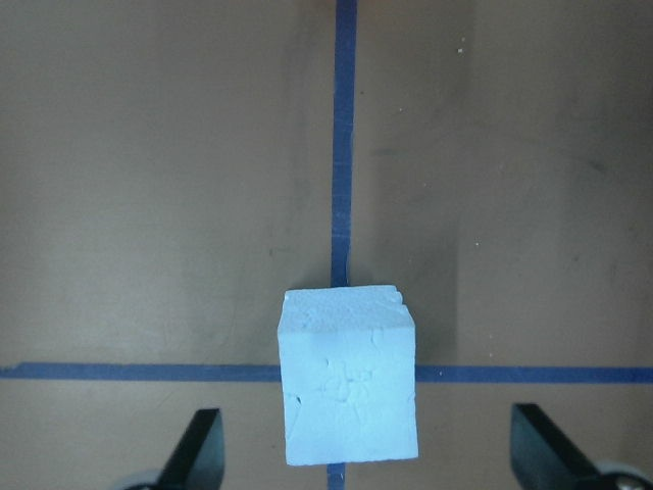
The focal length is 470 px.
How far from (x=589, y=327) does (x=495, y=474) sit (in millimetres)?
99

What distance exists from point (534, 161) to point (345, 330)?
13.0cm

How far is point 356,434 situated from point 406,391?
29mm

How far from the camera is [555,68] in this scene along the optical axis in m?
0.229

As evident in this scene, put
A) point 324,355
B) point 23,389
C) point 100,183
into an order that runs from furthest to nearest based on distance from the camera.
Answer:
point 23,389 → point 100,183 → point 324,355

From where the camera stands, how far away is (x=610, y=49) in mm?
227

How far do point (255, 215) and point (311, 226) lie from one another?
29 mm

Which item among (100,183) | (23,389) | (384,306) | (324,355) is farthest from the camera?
(23,389)

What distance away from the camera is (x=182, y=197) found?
23.9 centimetres

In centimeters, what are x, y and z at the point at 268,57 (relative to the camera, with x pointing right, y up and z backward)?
(-2.9, 9.0, -22.7)

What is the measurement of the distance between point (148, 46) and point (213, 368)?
166mm

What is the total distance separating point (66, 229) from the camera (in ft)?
0.795

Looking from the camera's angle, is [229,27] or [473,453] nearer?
[229,27]

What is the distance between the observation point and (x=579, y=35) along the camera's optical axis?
0.226 meters

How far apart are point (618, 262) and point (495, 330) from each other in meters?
0.073

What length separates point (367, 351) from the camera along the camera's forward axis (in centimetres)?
19.5

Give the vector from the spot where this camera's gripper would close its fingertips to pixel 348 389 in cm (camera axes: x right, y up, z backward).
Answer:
(-0.3, -0.3, -3.8)

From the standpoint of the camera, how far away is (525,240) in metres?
0.245

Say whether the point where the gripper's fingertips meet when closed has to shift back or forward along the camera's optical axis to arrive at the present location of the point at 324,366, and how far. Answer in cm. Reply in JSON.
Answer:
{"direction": "forward", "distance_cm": 3.7}

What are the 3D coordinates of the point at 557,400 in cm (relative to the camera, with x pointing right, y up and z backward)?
(12.7, -8.6, -26.3)

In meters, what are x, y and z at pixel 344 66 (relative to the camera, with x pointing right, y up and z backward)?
(0.008, 0.086, -0.228)

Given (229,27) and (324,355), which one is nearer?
(324,355)

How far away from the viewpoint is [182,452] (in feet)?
0.391

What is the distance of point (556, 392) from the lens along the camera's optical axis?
0.860ft

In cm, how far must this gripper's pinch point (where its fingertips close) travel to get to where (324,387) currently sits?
4.0

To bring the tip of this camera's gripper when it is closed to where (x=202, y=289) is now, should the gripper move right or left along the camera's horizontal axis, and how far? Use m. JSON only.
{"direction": "left", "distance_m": 0.078}
